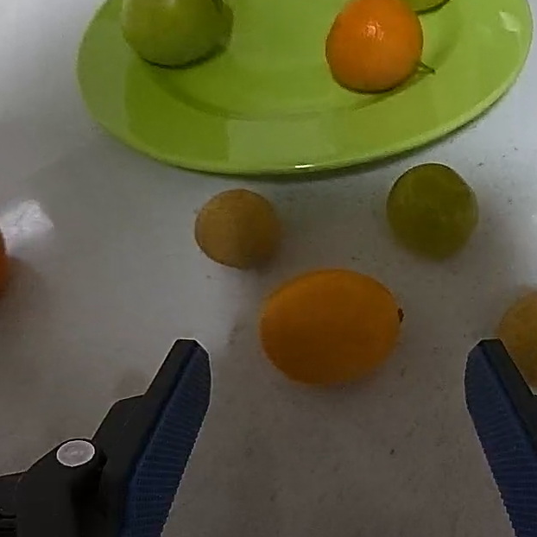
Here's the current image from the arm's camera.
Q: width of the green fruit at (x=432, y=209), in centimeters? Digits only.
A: 3
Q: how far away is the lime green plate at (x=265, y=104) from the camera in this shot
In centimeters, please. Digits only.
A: 22
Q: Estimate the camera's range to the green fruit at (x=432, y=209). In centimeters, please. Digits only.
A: 16
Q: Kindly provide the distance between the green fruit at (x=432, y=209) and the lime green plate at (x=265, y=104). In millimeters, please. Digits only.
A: 94
